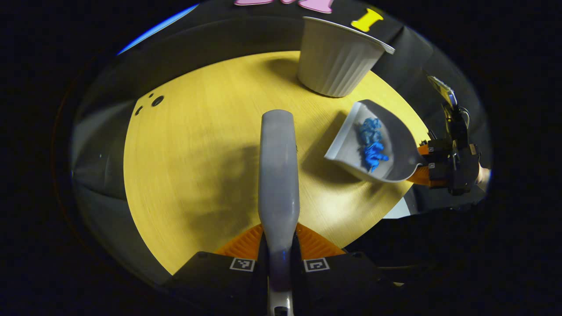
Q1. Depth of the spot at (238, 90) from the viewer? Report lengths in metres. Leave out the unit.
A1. 0.276

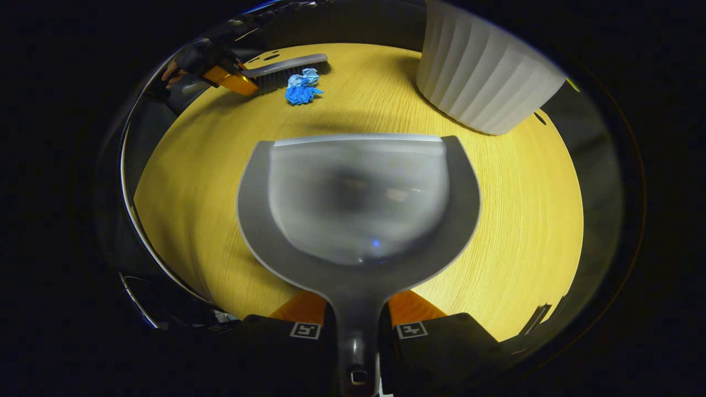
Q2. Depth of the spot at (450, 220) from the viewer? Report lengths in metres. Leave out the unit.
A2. 0.130

